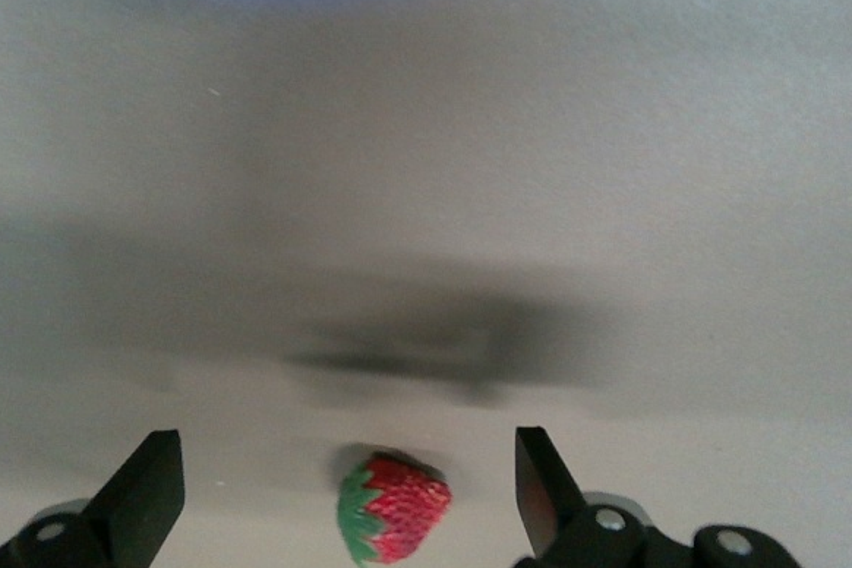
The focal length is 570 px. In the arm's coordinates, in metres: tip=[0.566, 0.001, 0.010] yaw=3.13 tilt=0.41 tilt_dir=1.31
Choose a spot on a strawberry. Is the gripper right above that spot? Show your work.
Strawberry: at (394, 499)
Spot straight below the gripper: (358, 392)
Gap right in the image: about 0.013 m
Gap up in the image: about -0.031 m
Image right, in the arm's axes = (cos(yaw), sin(yaw)) = (cos(3.13), sin(3.13)) = (-1.000, 0.012)
Image up, in the arm's axes = (-sin(yaw), cos(yaw)) = (-0.012, -1.000)
Move = gap right * image right + gap up * image up = 0.013 * (-1.000, 0.012) + (-0.031) * (-0.012, -1.000) = (-0.013, 0.031) m
Target = tip + move = (0.566, 0.001) + (-0.013, 0.031) = (0.553, 0.032) m
Distance to move = sqrt((-0.013)^2 + 0.031^2) = 0.034 m
Lined up (within 0.02 m)? 0.034 >= 0.02, so no
